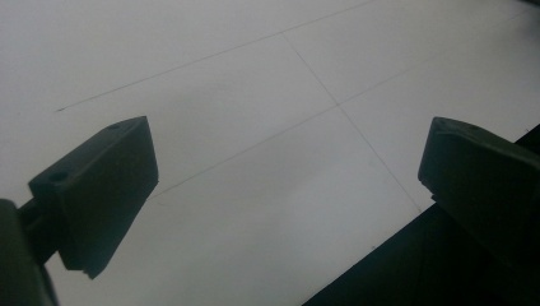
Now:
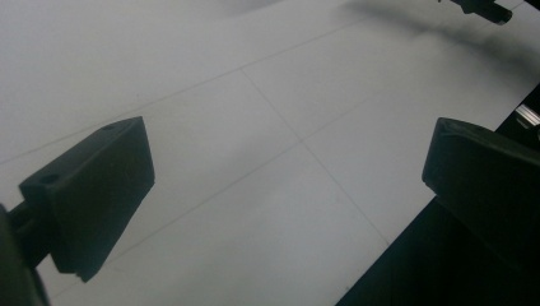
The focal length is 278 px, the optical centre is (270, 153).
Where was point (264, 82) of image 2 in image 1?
[304, 46]
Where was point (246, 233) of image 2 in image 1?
[277, 186]
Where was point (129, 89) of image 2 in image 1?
[176, 48]
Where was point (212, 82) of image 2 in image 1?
[253, 44]
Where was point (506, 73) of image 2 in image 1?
out of view
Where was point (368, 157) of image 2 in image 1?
[407, 125]
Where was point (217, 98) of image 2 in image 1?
[257, 60]
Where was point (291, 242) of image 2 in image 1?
[320, 199]
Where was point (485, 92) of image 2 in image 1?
out of view
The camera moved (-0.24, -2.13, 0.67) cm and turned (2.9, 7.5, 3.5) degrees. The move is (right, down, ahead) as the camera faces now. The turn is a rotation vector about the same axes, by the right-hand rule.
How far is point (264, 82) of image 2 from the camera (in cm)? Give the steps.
Same point in image 1: (304, 46)
Lens distortion: small
Without the rotation = (304, 46) rotated by (-2.9, -7.5, -3.5) degrees = (261, 62)
Parallax in y = 62 - 82 = -20 px
Pixels from centre = 62 - 153 = -91 px
Depth = (focal length × move down - pixels from centre × move ahead) / parallax = (278 × (-2.13) - (-91) × 0.67) / (-20) = (-592.14 - (-60.97)) / (-20) = -531.17 / (-20) = 26.6 cm
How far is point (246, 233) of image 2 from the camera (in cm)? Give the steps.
Same point in image 1: (277, 186)
Lens distortion: small
Without the rotation = (277, 186) rotated by (-2.9, -7.5, -3.5) degrees = (243, 201)
Parallax in y = 201 - 233 = -32 px
Pixels from centre = 201 - 153 = 48 px
Depth = (focal length × move down - pixels from centre × move ahead) / parallax = (278 × (-2.13) - 48 × 0.67) / (-32) = (-592.14 - 32.16) / (-32) = -624.3 / (-32) = 19.5 cm
